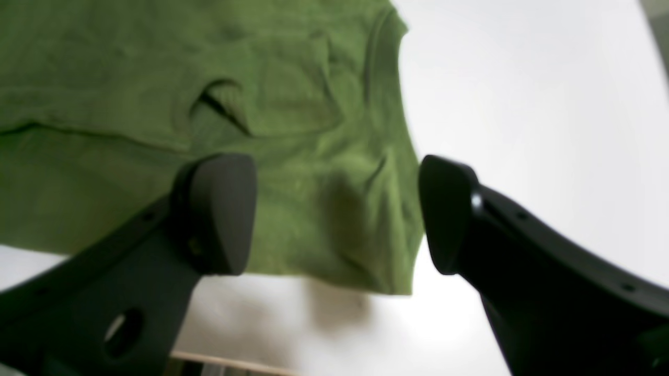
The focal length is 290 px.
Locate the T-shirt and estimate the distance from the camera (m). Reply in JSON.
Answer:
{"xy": [324, 209], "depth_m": 0.208}

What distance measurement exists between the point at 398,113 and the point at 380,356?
180 mm

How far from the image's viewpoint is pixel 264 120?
0.21m

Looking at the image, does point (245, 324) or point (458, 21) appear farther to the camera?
point (458, 21)

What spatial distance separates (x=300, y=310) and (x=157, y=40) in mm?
228

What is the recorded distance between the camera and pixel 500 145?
0.24m

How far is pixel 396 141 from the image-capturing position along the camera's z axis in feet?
0.74

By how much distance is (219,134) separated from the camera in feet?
0.68

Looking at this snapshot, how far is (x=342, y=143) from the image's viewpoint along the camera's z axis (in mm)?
219

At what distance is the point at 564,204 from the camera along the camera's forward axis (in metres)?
0.23

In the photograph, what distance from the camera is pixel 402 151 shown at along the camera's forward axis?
22.3 cm

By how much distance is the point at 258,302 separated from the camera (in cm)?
19.9

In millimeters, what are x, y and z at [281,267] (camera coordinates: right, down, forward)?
(-37, 55, 200)

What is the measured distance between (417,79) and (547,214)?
0.511 feet

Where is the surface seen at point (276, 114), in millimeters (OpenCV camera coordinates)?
(-44, -55, 214)

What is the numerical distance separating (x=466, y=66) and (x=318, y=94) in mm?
142
